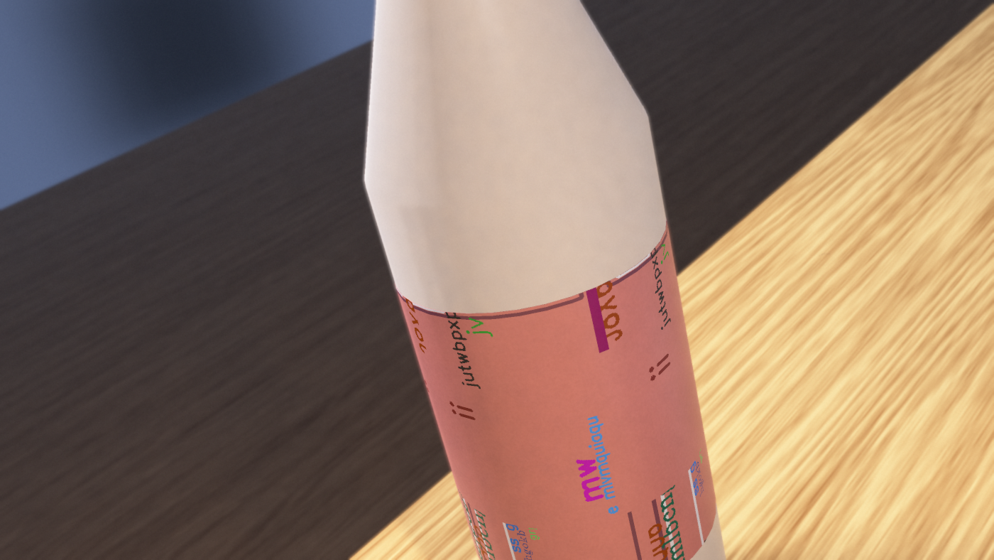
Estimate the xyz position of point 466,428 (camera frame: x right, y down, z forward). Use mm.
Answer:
(-6, 31, 225)

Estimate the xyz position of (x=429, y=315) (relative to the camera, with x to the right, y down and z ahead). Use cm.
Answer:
(-1.4, 0.7, 21.4)

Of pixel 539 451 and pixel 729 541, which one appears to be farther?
pixel 729 541

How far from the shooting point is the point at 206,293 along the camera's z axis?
305.8 centimetres

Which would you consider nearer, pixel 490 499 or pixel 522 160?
pixel 522 160

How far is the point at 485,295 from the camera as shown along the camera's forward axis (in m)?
0.204

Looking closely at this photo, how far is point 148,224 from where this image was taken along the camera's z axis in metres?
3.746

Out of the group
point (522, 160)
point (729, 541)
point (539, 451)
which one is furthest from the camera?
point (729, 541)

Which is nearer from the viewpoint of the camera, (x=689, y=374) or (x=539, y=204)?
(x=539, y=204)

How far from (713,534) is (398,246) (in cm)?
10.4

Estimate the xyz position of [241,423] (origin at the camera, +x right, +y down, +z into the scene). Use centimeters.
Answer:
(-56.4, 31.7, 234.5)

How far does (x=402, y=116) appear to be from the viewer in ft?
0.655

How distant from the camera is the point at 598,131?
7.81 inches

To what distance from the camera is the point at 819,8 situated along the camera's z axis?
13.879ft

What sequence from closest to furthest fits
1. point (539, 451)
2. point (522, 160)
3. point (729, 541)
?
point (522, 160) → point (539, 451) → point (729, 541)

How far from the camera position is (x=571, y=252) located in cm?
20.1

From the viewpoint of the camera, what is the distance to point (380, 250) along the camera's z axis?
3047 millimetres

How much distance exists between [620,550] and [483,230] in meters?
0.081

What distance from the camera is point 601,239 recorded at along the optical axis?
20.2 cm

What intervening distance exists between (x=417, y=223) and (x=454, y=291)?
15 mm

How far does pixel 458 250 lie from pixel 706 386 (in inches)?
7.64

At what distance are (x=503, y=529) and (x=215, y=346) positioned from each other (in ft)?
8.532

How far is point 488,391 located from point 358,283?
2690 mm
